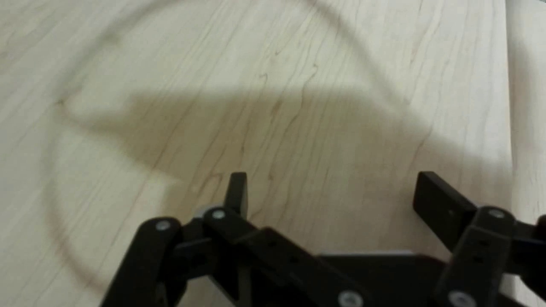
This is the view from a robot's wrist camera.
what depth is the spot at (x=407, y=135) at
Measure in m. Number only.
0.193
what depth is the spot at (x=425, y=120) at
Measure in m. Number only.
0.198
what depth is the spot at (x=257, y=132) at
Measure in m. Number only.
0.202
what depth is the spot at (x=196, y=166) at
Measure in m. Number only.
0.195
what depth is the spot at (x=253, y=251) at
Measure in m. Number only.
0.088
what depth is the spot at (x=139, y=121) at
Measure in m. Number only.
0.214
